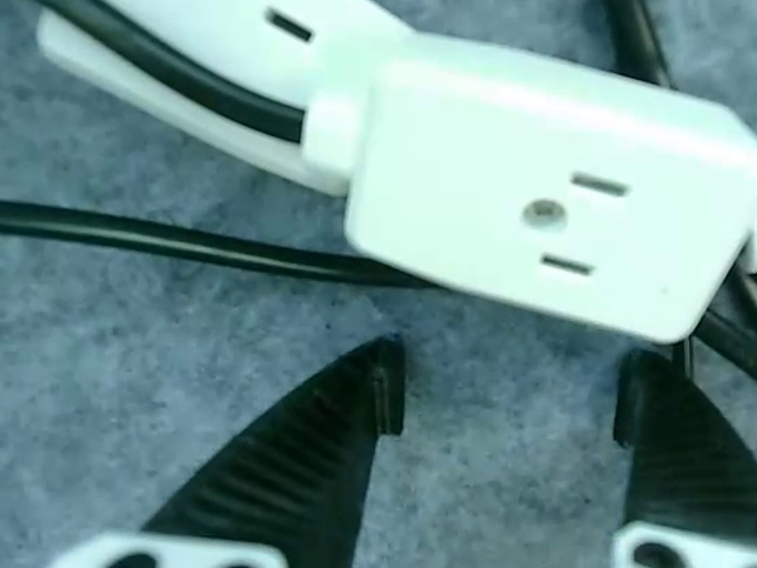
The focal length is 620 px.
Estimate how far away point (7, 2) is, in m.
0.129
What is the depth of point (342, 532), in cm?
9.2
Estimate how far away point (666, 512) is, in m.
0.083
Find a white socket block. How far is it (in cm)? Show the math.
Location: (546, 208)
Endpoints: (518, 305), (582, 67)
Apparent size = √((582 - 518)² + (305 - 67)²) = 246 px
Real size ≈ 3.9 cm
Distance = focal length × real size / apparent size = 620 × 3.9 / 246 = 9.8 cm
